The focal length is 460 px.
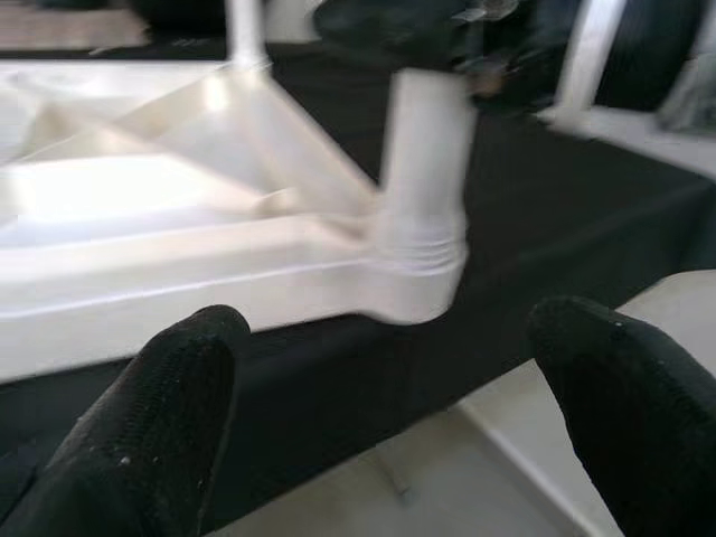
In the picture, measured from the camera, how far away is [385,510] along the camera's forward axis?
83.2 centimetres

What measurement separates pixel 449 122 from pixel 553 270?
19.3 cm

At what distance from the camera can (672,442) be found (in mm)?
64

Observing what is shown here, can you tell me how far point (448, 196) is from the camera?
0.837ft

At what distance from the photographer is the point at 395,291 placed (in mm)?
275

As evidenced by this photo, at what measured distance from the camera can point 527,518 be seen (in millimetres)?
843

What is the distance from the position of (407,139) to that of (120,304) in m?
0.165

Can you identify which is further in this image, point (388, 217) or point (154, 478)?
point (388, 217)

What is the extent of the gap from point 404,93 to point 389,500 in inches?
31.77

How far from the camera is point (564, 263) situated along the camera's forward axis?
37.3cm

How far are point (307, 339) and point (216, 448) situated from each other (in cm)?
17.3

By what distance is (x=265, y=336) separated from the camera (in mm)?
255

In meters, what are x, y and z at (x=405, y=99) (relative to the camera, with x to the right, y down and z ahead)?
(0.023, -0.083, 0.226)

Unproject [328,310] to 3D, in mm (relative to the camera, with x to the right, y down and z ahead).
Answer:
(-19, 25, 271)

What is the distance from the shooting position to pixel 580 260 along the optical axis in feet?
1.266

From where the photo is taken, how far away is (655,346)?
71mm

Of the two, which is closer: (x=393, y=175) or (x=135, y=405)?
(x=135, y=405)

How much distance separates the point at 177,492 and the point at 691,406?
7.3 cm

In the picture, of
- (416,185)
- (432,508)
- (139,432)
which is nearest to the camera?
(139,432)

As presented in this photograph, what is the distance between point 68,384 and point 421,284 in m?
0.192

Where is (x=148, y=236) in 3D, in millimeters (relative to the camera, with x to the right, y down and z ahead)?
(-114, -17, 245)

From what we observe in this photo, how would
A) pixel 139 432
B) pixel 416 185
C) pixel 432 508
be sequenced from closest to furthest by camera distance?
1. pixel 139 432
2. pixel 416 185
3. pixel 432 508

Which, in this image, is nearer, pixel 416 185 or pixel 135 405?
pixel 135 405
